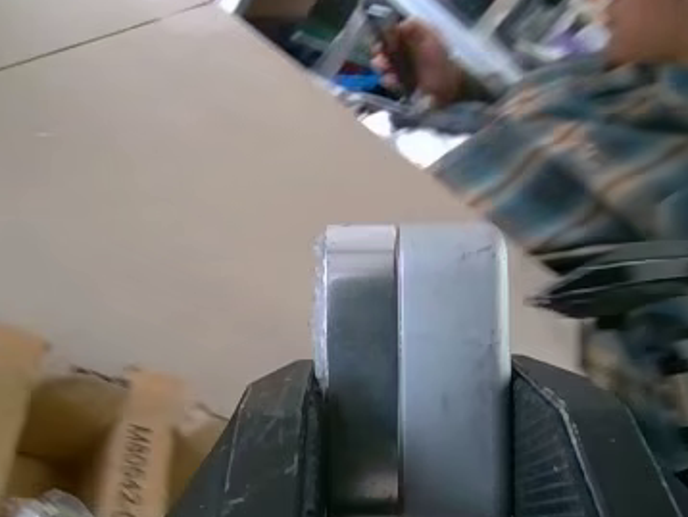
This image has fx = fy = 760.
Input: Estimate the distance from the camera to point (43, 97).
A. 26.4 centimeters B. 37.2 centimeters
Output: B
Input: Depth to point (437, 148), please.
A. 23.0 centimeters B. 103.3 centimeters C. 48.7 centimeters
Output: B
Input: Is the seated person at (667, 79) more in the foreground than point (264, 471)?
A. No B. Yes
Output: A
Input: Distance between point (43, 97) and the seated person at (667, 79) please
A. 40.5 centimeters B. 13.4 centimeters C. 23.3 centimeters D. 70.4 centimeters
Output: D
Input: In this picture, how far from the camera is point (514, 125)?
A. 14.9 centimeters B. 94.8 centimeters C. 51.2 centimeters D. 27.6 centimeters
Output: B
